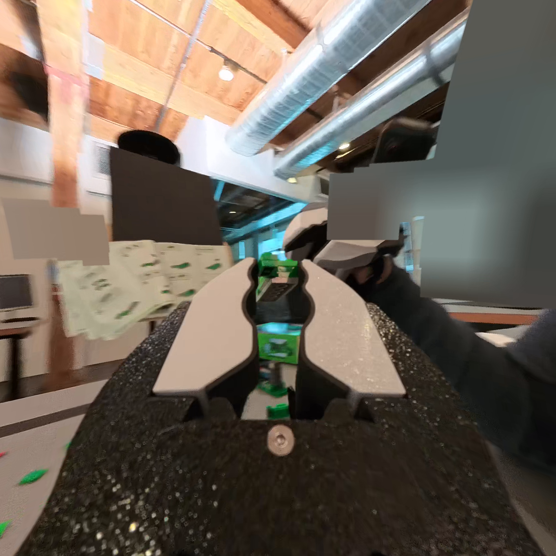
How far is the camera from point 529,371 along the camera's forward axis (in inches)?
9.17

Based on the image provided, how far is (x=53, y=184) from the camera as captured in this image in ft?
6.60

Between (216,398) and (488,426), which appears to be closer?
(216,398)

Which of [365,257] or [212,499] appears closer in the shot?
[212,499]

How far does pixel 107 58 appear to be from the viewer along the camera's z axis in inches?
92.71

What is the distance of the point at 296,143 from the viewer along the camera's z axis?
3.25m

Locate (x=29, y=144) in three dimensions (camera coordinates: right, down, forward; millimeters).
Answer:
(-3056, -1643, 2874)

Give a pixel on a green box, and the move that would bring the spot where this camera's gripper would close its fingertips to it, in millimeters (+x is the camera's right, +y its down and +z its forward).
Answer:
(278, 343), offset (1, 190, 505)

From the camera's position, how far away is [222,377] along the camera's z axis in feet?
0.22

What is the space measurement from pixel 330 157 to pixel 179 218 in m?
4.42

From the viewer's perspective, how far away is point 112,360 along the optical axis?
129.96 inches

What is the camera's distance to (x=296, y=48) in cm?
225.8

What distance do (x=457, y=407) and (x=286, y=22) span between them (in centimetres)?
323.1

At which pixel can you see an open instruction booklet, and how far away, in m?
[135, 285], 0.475 m

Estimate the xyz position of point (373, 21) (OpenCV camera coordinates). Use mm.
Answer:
(713, -1909, 1739)

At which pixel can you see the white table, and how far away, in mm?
[45, 436], 346 mm

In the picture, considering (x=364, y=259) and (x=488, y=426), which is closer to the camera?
(x=364, y=259)

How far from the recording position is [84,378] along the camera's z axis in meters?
2.61

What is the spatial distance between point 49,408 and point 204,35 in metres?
3.30

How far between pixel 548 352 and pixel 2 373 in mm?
4288
